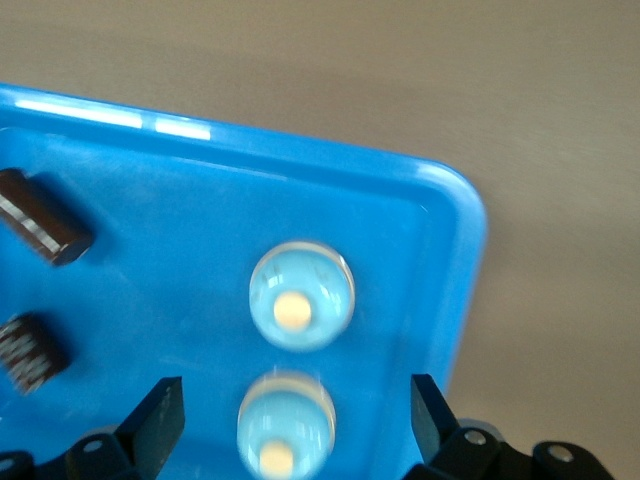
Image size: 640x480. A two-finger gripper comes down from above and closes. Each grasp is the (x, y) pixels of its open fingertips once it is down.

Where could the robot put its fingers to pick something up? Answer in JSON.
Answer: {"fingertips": [[240, 261], [366, 319]]}

